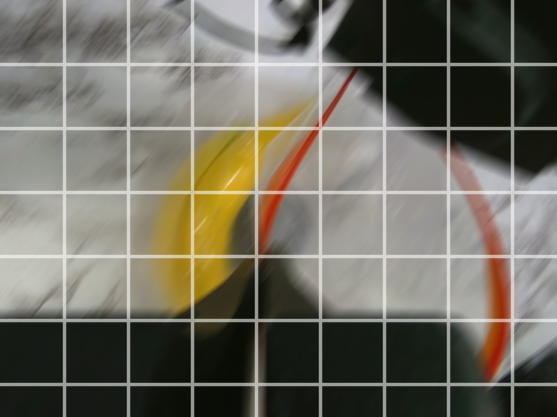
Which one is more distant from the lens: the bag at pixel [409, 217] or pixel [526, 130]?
bag at pixel [409, 217]
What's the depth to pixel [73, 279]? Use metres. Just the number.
0.218
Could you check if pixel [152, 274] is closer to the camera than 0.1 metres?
nope
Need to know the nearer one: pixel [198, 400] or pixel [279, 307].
pixel [198, 400]
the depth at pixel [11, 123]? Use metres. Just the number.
0.215
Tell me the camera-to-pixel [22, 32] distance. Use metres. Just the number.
0.225
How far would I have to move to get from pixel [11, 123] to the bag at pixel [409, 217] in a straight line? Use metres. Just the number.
0.352
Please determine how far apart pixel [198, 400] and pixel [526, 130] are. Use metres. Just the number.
0.106
